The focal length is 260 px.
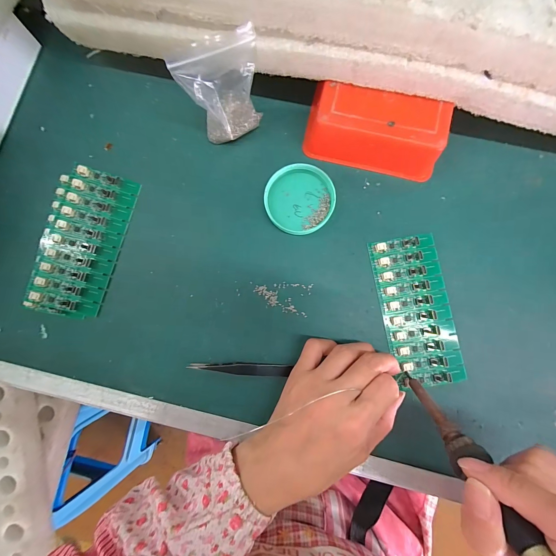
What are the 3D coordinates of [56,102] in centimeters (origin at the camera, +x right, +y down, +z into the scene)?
(-24.3, -19.4, 28.8)

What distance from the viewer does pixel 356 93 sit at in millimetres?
229

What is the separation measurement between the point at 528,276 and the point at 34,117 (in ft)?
1.727

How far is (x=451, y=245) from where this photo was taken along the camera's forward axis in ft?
0.826

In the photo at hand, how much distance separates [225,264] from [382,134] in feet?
0.600

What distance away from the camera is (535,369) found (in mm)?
239

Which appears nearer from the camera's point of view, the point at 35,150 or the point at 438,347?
the point at 438,347

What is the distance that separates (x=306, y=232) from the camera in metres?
0.255

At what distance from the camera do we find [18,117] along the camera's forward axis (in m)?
0.278

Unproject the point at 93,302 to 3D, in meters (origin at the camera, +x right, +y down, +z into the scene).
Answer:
(-0.176, 0.023, 0.249)

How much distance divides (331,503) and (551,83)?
17.80 inches

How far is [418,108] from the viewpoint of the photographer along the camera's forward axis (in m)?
0.225

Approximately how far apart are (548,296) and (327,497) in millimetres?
322

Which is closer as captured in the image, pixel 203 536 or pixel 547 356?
pixel 203 536

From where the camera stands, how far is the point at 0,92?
26.3 centimetres

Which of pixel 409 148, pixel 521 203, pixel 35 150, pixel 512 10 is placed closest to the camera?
pixel 512 10

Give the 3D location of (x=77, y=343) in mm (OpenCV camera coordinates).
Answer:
(-194, 63, 253)

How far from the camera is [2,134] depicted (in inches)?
10.70

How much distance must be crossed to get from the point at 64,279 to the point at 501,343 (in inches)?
16.27

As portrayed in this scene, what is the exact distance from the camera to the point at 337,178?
0.858 feet

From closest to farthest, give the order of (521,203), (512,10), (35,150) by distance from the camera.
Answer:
(512,10)
(521,203)
(35,150)

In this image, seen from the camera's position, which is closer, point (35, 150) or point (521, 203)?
point (521, 203)

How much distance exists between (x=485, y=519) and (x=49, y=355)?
349 millimetres
